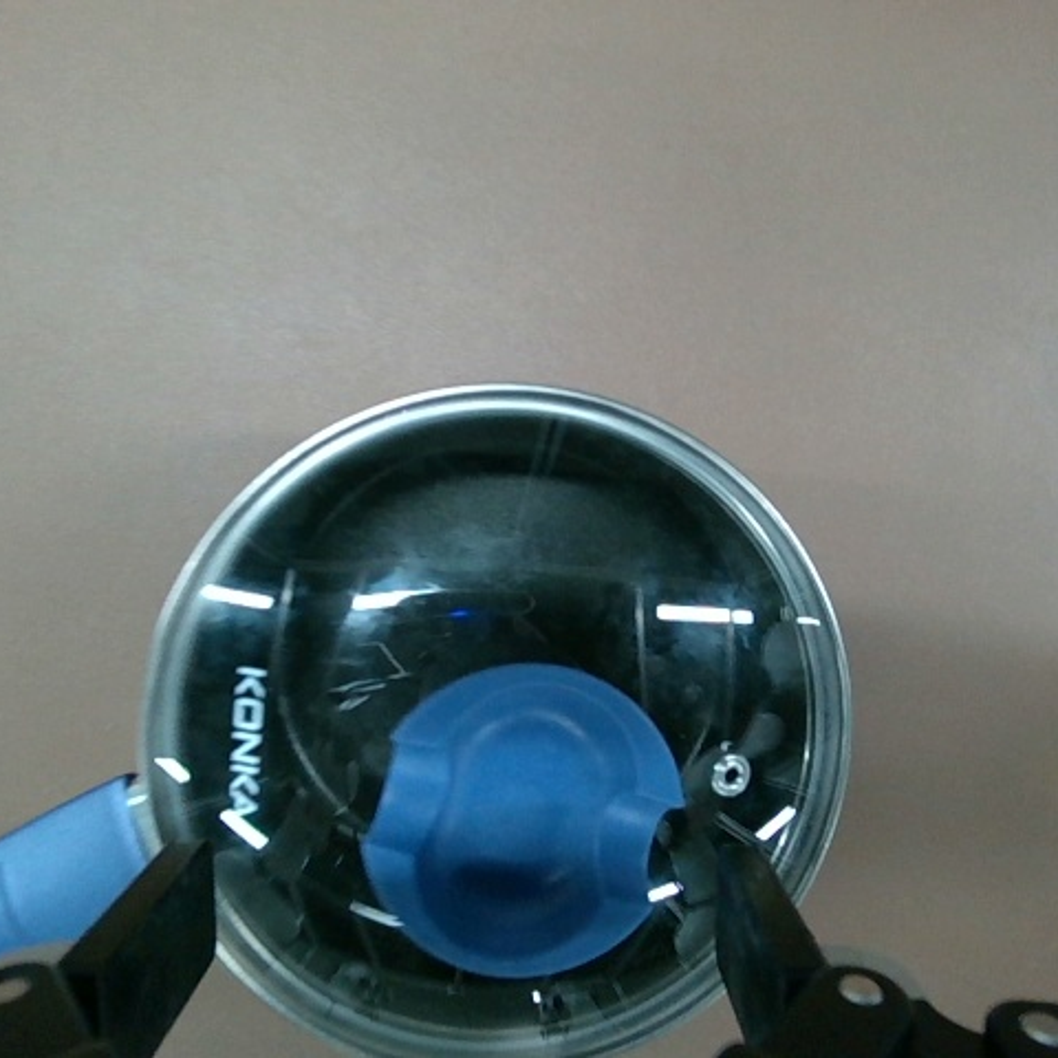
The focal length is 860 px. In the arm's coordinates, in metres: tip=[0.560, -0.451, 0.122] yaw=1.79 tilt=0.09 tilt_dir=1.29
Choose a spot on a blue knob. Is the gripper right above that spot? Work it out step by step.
Blue knob: at (527, 821)
Spot straight below the gripper: (469, 861)
Gap right in the image ≈ 0.011 m
Gap up in the image ≈ 0.010 m
Image right, in the arm's axes = (cos(yaw), sin(yaw)) = (cos(1.79), sin(1.79)) = (-0.217, 0.976)
Image up, in the arm's axes = (-sin(yaw), cos(yaw)) = (-0.976, -0.217)
Move = gap right · image right + gap up · image up = 0.011 · (-0.217, 0.976) + 0.010 · (-0.976, -0.217) = (-0.012, 0.009) m
Target = tip + move = (0.560, -0.451) + (-0.012, 0.009) = (0.548, -0.442) m
Distance to move = √((-0.012)² + 0.009²) = 0.015 m
Lined up (within 0.02 m)? 0.015 < 0.02, so yes
